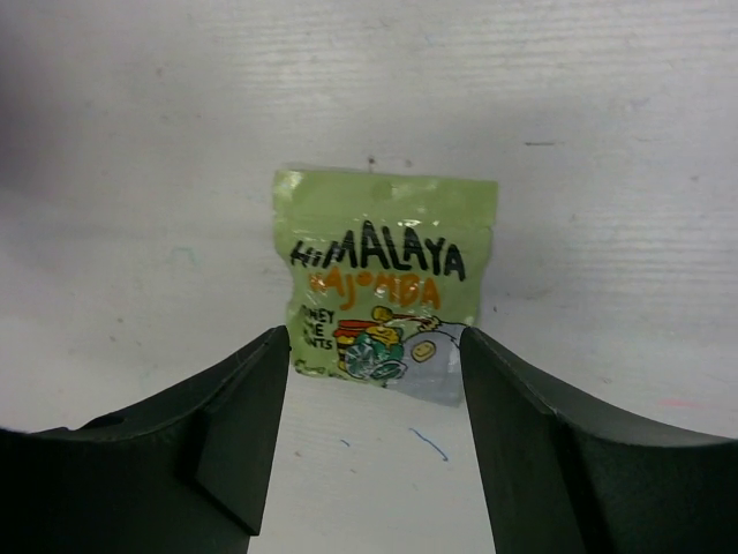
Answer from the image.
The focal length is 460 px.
Question: The surface at (471, 226) vs the surface at (535, 47): is the first one farther from the camera?
Answer: Yes

Question: What distance separates the surface at (80, 194) from the camera? Answer in a sentence.
Answer: Its depth is about 22.5 centimetres.

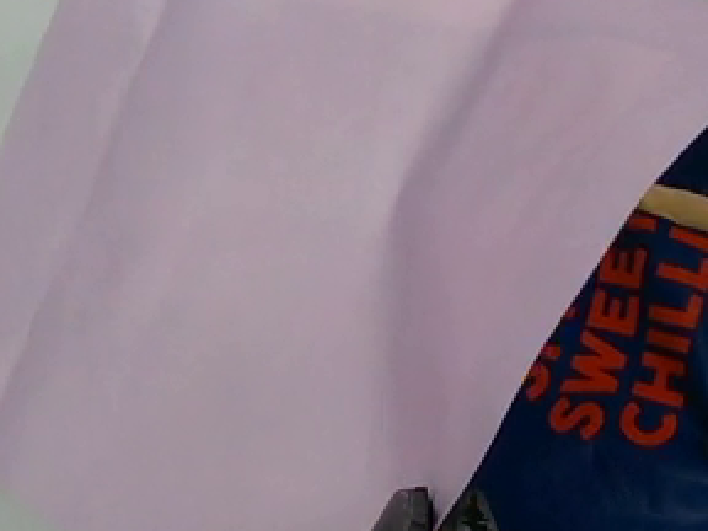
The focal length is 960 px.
Question: The surface at (669, 296) vs the surface at (480, 374): is the first one farther from the camera?
Answer: Yes

Question: What distance separates the surface at (487, 298) from the camera? Answer in a sentence.
Answer: Its depth is about 16.3 centimetres.

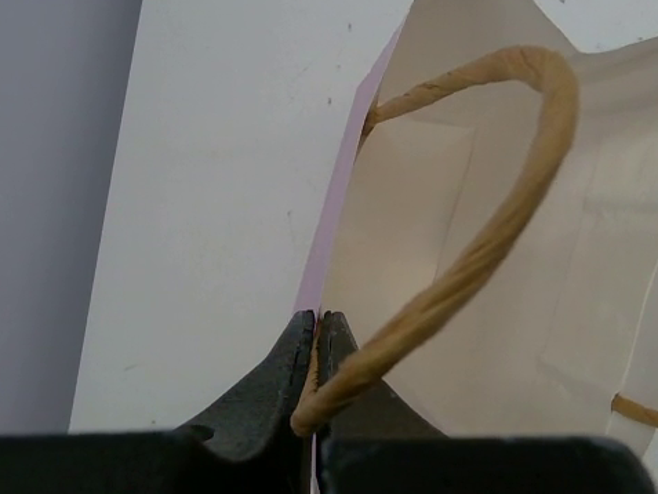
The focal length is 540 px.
Question: The surface at (221, 91) vs the surface at (631, 42): is the first one farther from the camera?
Answer: Yes

Question: What distance separates the surface at (593, 61) from the camera? Answer in a sentence.
Answer: Its depth is about 33.4 centimetres.

